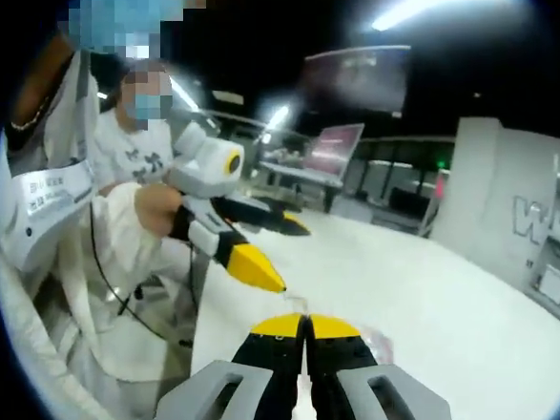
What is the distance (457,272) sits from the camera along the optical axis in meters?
0.455

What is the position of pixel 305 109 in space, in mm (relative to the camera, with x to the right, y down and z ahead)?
(111, -474, 861)

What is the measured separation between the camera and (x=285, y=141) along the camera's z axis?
4.221 m

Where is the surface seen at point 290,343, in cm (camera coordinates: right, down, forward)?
(0.3, 5.5, 7.1)

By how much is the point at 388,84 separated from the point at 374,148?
3924 mm

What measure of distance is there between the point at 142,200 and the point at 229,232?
5.14 inches

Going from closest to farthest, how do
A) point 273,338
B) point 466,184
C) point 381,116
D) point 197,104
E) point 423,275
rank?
point 273,338, point 423,275, point 381,116, point 466,184, point 197,104

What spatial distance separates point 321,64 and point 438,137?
3341 millimetres

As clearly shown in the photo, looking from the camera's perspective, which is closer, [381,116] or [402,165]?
[381,116]

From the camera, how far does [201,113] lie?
12.722 feet

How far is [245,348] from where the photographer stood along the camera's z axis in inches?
2.55

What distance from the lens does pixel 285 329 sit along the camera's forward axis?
0.274 feet

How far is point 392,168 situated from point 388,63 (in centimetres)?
353.6

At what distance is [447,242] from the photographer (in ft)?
6.294

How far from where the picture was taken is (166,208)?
0.676ft

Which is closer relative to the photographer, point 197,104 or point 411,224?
point 411,224

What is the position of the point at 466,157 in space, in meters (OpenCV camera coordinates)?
(2.485, -0.783, 1.784)

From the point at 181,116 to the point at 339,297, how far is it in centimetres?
466.1

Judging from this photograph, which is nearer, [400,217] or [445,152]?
[400,217]

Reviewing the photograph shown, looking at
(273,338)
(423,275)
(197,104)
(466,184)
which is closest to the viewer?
(273,338)

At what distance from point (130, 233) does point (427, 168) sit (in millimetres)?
3899

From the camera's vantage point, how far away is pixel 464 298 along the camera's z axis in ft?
0.893

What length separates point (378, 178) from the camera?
384.4cm
